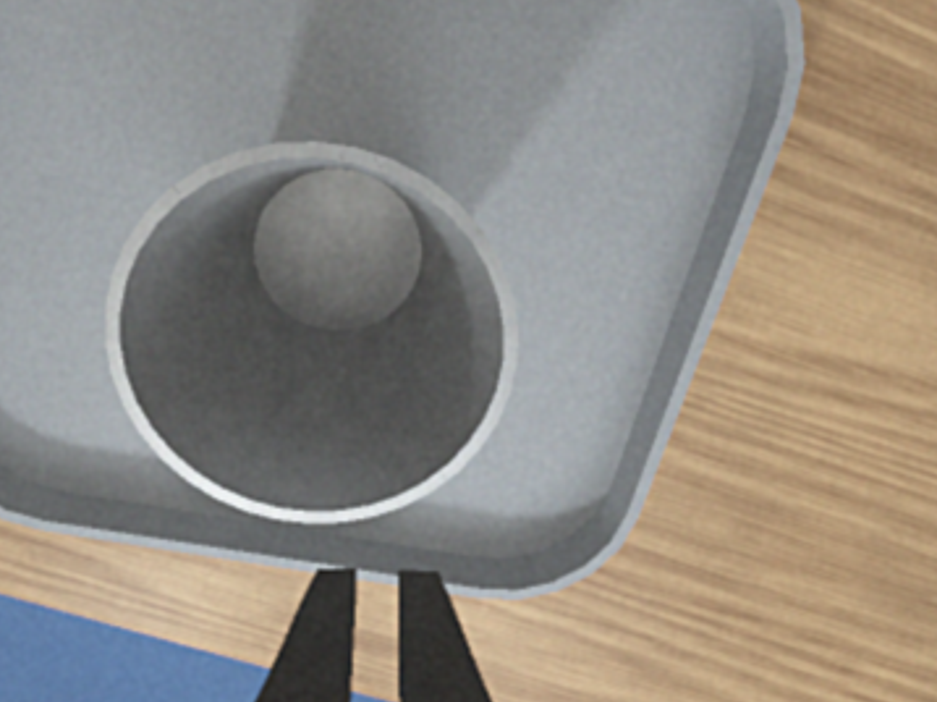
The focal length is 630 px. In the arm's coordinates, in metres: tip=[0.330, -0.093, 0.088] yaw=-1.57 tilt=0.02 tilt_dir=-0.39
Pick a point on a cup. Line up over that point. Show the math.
Cup: at (312, 331)
Spot straight below the gripper: (380, 358)
Error right in the picture: about -0.023 m
Error up in the picture: about 0.001 m
Picture right, in the arm's axes = (cos(yaw), sin(yaw)) = (cos(-1.57), sin(-1.57)) = (0.001, -1.000)
Picture up, in the arm's axes = (-sin(yaw), cos(yaw)) = (1.000, 0.001)
Move = error right * picture right + error up * picture up = -0.023 * (0.001, -1.000) + 0.001 * (1.000, 0.001) = (0.001, 0.023) m
Goal = tip + move = (0.330, -0.093) + (0.001, 0.023) = (0.331, -0.070) m
Distance to move = sqrt(0.001^2 + 0.023^2) = 0.023 m
Lined up before the move (within 0.02 m)? 0.023 >= 0.02, so no
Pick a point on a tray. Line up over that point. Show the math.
Tray: at (328, 11)
Spot straight below the gripper: (380, 358)
Error right in the picture: about -0.018 m
Error up in the picture: about 0.103 m
Picture right, in the arm's axes = (cos(yaw), sin(yaw)) = (cos(-1.57), sin(-1.57)) = (0.001, -1.000)
Picture up, in the arm's axes = (-sin(yaw), cos(yaw)) = (1.000, 0.001)
Move = error right * picture right + error up * picture up = -0.018 * (0.001, -1.000) + 0.103 * (1.000, 0.001) = (0.103, 0.018) m
Goal = tip + move = (0.330, -0.093) + (0.103, 0.018) = (0.433, -0.075) m
Distance to move = sqrt(0.103^2 + 0.018^2) = 0.105 m
Lined up before the move (within 0.02 m)? 0.105 >= 0.02, so no
